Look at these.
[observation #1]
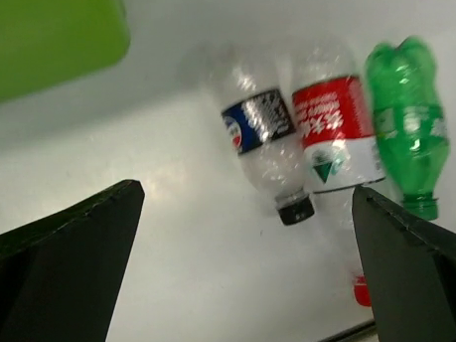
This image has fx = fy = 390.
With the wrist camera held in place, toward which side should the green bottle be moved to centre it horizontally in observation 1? Left
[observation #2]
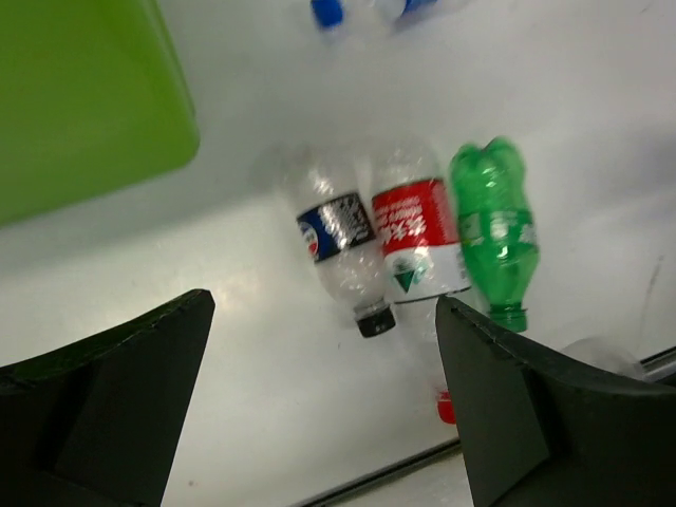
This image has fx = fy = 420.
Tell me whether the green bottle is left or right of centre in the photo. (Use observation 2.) Right
